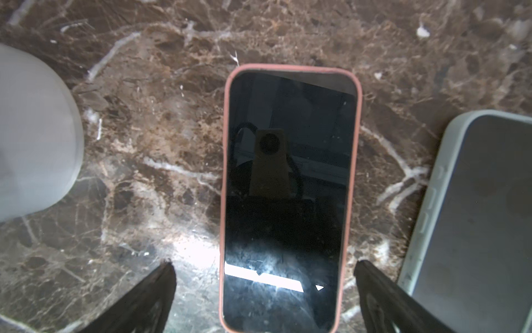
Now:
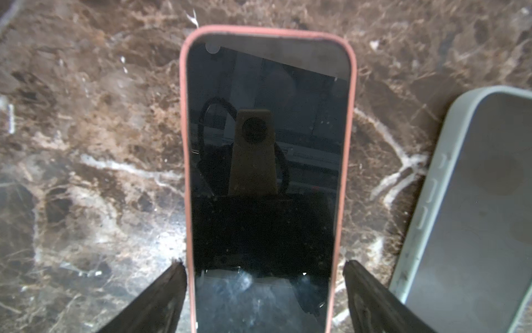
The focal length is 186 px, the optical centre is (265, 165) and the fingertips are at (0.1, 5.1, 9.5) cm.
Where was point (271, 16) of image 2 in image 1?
[294, 55]
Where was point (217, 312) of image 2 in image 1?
[241, 294]
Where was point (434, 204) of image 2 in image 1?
[434, 210]
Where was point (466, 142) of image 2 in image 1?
[460, 157]
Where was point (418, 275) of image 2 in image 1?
[421, 275]
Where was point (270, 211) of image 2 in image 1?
[288, 210]
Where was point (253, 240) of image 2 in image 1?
[273, 233]
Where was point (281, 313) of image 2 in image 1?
[295, 300]
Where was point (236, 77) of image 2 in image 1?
[265, 101]
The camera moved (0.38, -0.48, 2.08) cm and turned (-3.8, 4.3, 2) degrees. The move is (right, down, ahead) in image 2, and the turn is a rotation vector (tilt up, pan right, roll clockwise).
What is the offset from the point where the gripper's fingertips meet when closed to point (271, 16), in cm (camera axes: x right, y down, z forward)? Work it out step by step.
Match in image 1: (294, 55)
Lens distortion: small
Corrected for the turn = (294, 55) rotated by (3.8, -4.3, -2) degrees = (277, 38)
Shift in y = 38 - 16 = 22 px
Pixels from centre = 38 - 165 = -127 px
Depth = (focal length * move down - pixels from centre * move ahead) / shift = (186 * (-0.48) - (-127) * 2.08) / 22 = (-89.28 - (-264.16)) / 22 = 174.88 / 22 = 7.9 cm
Right of the camera ≈ 0.3 cm
Down from the camera ≈ -5.9 cm
From the fingertips = (right, down, depth) - fingertips = (0.3, -5.9, 7.9) - (0.1, 5.1, 9.5) = (0.2, -11.0, -1.6) cm
Would closing now pinch that exact spot? no
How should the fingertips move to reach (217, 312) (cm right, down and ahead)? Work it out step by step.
Match in image 1: (241, 294)
Lens distortion: small
Corrected for the turn = (241, 294) rotated by (3.8, -4.3, -2) degrees = (232, 279)
Shift in y = 279 - 312 = -33 px
Pixels from centre = 279 - 165 = 114 px
Depth = (focal length * move down - pixels from centre * move ahead) / shift = (186 * (-0.48) - 114 * 2.08) / (-33) = (-89.28 - 237.12) / (-33) = -326.4 / (-33) = 9.9 cm
Right of the camera ≈ -2.5 cm
Down from the camera ≈ 7.3 cm
From the fingertips = (right, down, depth) - fingertips = (-2.5, 7.3, 9.9) - (0.1, 5.1, 9.5) = (-2.6, 2.2, 0.4) cm
Would closing now pinch that exact spot? no
